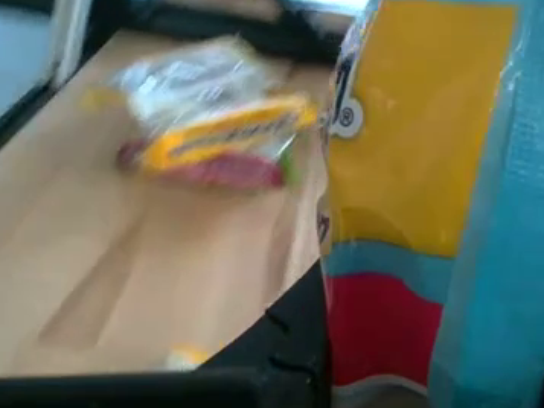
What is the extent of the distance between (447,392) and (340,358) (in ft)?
0.051

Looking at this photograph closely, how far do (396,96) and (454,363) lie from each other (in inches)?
1.41

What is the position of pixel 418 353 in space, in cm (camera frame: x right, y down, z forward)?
(2.0, 2.0, 6.5)

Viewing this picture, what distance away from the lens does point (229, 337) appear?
0.977 feet

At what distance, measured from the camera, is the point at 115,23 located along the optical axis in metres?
0.542

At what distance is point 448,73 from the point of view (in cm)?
5.9

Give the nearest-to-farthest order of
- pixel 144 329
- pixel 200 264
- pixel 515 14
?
pixel 515 14 < pixel 144 329 < pixel 200 264

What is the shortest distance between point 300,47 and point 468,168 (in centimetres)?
49.9

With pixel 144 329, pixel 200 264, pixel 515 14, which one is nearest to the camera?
pixel 515 14

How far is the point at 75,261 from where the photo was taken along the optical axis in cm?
33.4

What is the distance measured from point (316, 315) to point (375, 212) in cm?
2.0

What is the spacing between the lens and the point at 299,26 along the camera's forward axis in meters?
0.513

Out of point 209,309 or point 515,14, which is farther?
point 209,309

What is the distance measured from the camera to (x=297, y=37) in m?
0.537

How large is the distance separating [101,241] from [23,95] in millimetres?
188

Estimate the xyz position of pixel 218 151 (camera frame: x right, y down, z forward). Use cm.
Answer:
(-3.5, -3.7, 35.7)

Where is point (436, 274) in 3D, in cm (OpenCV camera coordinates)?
(2.1, 0.9, 6.2)

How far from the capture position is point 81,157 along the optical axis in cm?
40.4

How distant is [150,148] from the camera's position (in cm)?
32.8

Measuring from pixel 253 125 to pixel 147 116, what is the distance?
0.072 m

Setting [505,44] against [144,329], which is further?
[144,329]

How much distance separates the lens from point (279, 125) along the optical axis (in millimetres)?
375

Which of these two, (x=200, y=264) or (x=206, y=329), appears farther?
(x=200, y=264)
